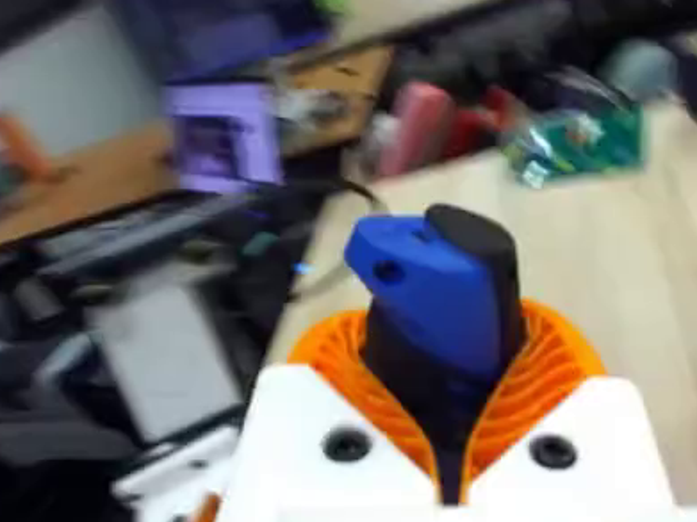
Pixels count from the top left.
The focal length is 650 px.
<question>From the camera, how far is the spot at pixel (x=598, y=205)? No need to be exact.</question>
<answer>I'd estimate 701 mm.</answer>
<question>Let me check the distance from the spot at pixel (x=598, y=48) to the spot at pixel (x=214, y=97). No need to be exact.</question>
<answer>Estimated: 1495 mm.</answer>
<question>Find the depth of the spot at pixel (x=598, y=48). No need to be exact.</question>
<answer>Looks like 2107 mm.</answer>
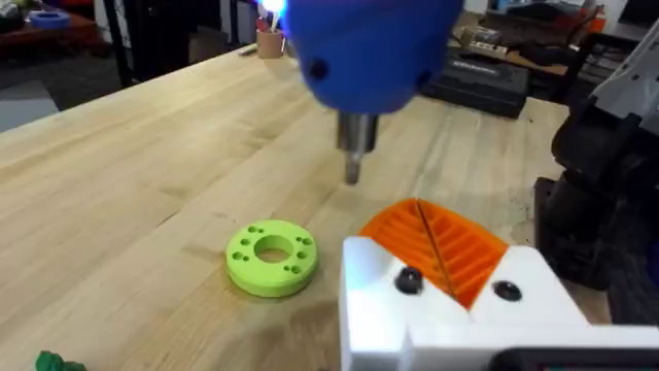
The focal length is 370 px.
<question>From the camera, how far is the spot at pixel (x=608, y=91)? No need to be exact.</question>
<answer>I'd estimate 352 mm.</answer>
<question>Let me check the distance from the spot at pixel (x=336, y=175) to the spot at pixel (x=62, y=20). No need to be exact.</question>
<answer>Estimated: 1906 mm.</answer>
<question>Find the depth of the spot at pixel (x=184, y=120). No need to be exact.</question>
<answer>Looks like 580 mm.</answer>
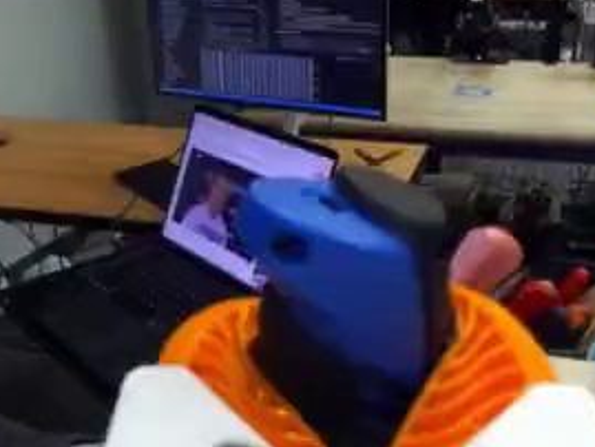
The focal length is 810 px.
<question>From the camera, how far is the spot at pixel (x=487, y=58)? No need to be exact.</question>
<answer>I'd estimate 2925 mm.</answer>
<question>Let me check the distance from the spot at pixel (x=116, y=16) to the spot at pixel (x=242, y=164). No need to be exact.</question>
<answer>Estimated: 2522 mm.</answer>
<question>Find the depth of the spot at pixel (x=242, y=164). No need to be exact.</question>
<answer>Looks like 1111 mm.</answer>
